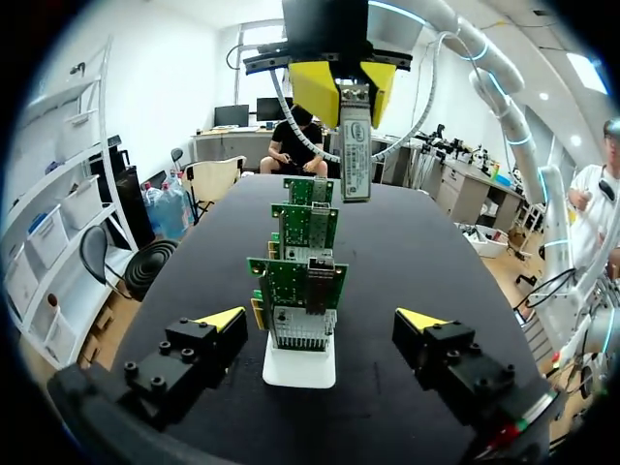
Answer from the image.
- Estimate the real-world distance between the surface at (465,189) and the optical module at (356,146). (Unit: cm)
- I'd say 204.2 centimeters.
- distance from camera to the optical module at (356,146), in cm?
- Looks like 8.4 centimeters.
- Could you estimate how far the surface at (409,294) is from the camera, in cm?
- 30.0 centimeters from the camera.
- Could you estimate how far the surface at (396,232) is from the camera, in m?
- Depth: 0.452 meters.
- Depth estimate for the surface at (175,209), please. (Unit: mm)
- Estimated at 1407 millimeters.
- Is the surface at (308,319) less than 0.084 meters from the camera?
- no
